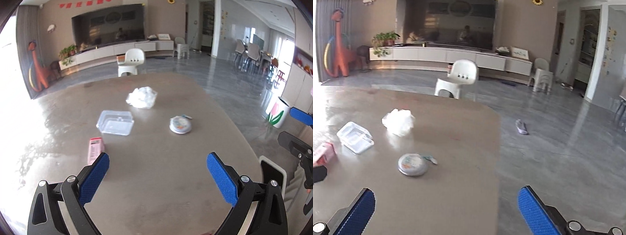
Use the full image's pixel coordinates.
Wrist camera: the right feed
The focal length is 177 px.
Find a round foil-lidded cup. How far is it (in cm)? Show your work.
Position in the image: (414, 164)
Edges: (399, 159), (427, 170)
Apparent size = sqrt((427 - 399)^2 + (170 - 159)^2) = 30 px
True size ≈ 6.0 cm
Distance from the camera = focal length * true size / apparent size = 177 * 6.0 / 30 = 35.4 cm
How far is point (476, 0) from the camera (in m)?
2.02
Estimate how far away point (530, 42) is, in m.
2.31
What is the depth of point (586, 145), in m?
1.27
